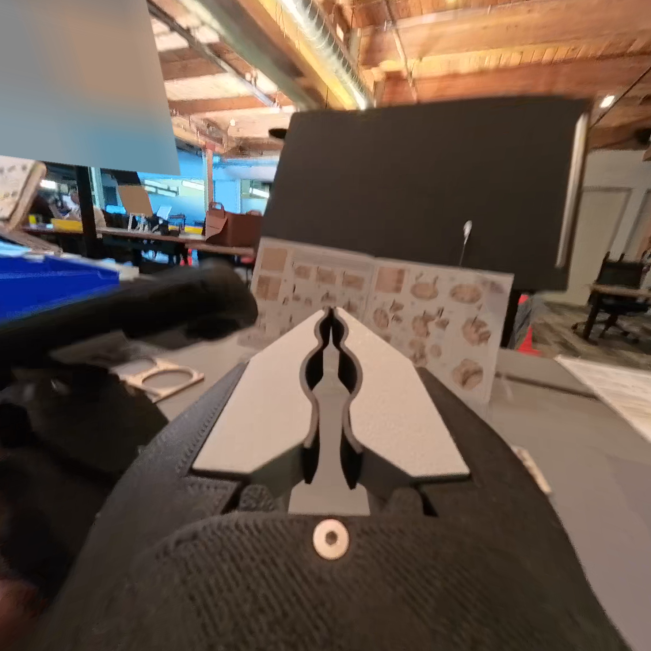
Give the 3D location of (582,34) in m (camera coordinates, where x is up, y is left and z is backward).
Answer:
(2.951, -2.623, -3.044)

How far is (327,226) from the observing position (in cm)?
48.5

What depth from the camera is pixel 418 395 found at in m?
0.083

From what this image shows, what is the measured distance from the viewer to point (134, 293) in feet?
0.406

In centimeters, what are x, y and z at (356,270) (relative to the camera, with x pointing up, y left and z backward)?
(7.7, -4.6, -42.7)

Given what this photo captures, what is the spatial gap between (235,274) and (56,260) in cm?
59.6

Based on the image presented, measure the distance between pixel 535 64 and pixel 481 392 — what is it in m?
5.675

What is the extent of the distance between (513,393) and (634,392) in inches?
8.34

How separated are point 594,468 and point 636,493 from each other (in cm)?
3.1

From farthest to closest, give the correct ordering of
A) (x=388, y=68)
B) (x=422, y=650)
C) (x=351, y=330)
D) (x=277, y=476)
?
(x=388, y=68) → (x=351, y=330) → (x=277, y=476) → (x=422, y=650)

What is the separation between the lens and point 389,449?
0.222 feet

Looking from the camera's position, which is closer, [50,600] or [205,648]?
[205,648]

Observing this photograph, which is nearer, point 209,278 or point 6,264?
point 209,278

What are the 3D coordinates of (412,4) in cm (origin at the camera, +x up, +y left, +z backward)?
(347.9, -96.0, -330.8)

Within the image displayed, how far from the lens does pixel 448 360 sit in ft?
1.262

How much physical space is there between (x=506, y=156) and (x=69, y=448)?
54.7cm

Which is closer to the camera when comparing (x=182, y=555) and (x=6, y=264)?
(x=182, y=555)

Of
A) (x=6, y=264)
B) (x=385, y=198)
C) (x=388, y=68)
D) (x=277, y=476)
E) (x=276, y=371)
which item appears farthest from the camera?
(x=388, y=68)

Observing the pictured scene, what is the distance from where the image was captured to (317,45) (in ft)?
9.597

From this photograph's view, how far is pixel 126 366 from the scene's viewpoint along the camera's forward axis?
0.380 metres

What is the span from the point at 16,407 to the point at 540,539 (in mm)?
155

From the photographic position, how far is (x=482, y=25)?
3362 millimetres

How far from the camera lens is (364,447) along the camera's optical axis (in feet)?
0.224
